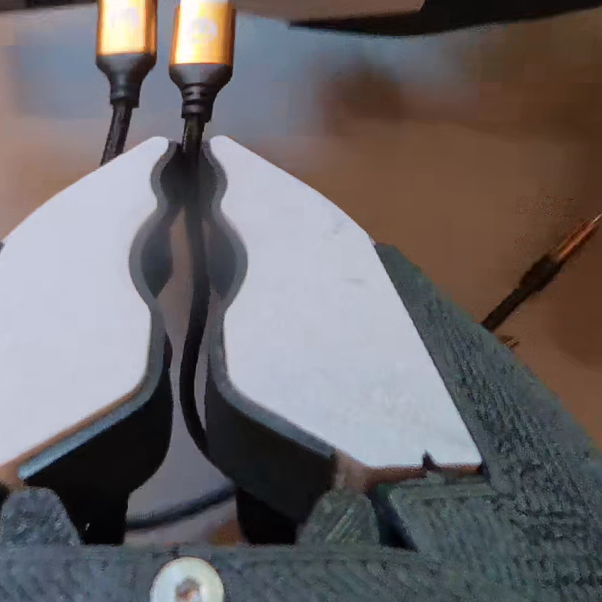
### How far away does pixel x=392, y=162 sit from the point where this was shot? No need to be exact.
9 in

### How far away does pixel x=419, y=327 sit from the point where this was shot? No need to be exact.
3 in

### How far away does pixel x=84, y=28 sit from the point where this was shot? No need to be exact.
7 in

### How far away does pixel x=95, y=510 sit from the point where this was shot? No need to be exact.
3 in

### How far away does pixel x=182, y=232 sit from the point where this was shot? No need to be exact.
8 in

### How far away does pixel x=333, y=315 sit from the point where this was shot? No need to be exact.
3 in

